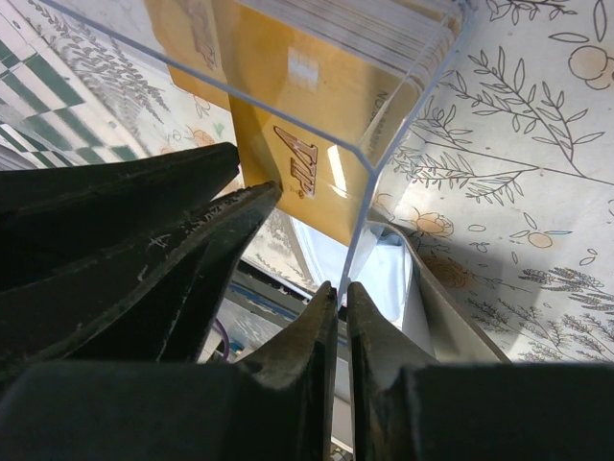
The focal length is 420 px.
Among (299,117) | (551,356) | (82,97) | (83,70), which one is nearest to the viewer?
(299,117)

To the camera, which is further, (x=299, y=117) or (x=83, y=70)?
(x=83, y=70)

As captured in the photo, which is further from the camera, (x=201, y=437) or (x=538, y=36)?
(x=538, y=36)

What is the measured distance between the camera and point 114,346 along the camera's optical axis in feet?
0.353

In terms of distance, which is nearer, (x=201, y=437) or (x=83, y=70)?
(x=201, y=437)

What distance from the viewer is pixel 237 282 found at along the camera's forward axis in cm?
46.0

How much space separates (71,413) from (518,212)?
15.7 centimetres

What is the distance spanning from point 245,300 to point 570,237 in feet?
1.297

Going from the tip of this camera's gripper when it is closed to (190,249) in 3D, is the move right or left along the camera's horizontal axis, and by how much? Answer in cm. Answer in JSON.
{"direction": "left", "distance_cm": 4.5}

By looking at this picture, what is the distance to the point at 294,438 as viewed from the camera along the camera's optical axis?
0.194 feet

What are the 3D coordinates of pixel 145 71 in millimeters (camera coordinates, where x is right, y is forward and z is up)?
(-83, 222, 82)

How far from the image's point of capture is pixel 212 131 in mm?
233

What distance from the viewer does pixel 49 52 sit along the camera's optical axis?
26.6 centimetres

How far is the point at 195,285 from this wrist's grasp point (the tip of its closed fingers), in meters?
0.050

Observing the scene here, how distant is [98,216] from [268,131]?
0.181 ft

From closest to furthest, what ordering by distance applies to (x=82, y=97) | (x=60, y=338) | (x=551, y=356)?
(x=60, y=338), (x=551, y=356), (x=82, y=97)

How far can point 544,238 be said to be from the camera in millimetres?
155

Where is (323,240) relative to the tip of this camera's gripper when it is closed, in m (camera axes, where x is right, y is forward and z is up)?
(-0.003, 0.091, 0.014)

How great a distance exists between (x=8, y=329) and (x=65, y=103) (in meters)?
0.284

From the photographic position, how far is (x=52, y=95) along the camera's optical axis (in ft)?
1.045

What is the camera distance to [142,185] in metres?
0.129

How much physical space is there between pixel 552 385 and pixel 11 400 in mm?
43

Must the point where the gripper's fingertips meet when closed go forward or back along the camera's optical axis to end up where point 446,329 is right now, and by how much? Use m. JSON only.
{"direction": "forward", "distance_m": 0.043}

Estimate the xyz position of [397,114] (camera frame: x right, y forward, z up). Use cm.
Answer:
(2.3, 10.2, 2.9)

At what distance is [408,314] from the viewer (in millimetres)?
207

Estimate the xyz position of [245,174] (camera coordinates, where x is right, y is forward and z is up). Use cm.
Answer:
(-2.3, 16.3, 2.2)

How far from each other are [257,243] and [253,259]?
42mm
